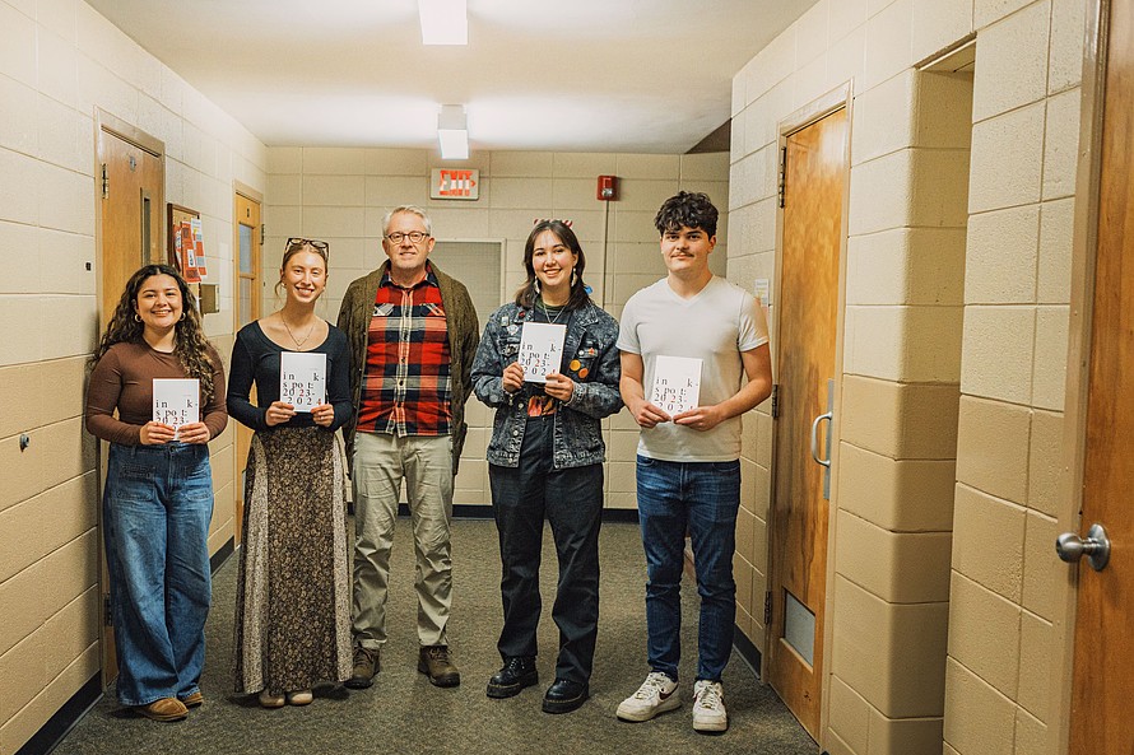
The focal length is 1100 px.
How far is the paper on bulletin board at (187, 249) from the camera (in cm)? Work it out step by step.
Endpoints: (185, 218), (193, 283)
Actual size ~ 28.1 cm
Apparent size = sqrt((193 - 185)**2 + (283 - 218)**2) = 65 px
Distance from the camera = focal length * actual size / apparent size = 1100 * 28.1 / 65 = 475.5 cm
